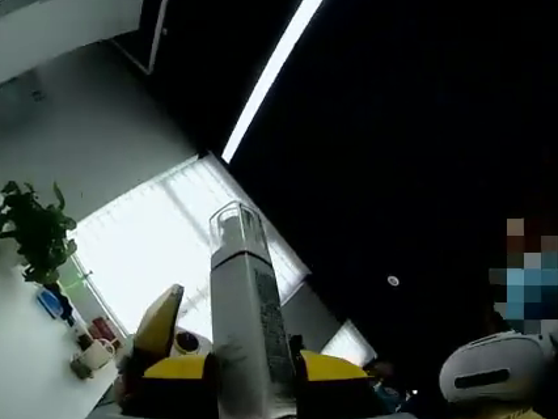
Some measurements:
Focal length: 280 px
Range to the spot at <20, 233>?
Around 57.8 centimetres
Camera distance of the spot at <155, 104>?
Around 294.8 centimetres
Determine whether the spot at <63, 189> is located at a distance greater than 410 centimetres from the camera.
No
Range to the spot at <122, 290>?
Around 205.8 centimetres
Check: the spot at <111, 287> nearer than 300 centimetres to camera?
Yes
